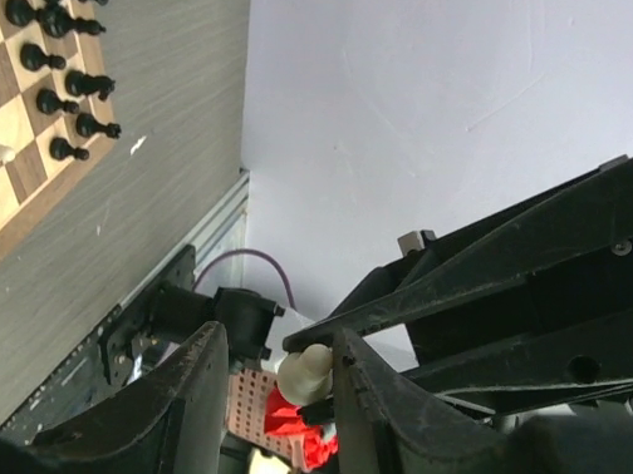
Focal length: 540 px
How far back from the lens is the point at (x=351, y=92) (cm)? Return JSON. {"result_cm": 73.7}
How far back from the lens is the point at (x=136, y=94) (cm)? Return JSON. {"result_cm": 47.9}
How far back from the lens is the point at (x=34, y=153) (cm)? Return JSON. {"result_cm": 33.0}
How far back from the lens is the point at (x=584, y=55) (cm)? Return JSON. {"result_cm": 65.3}
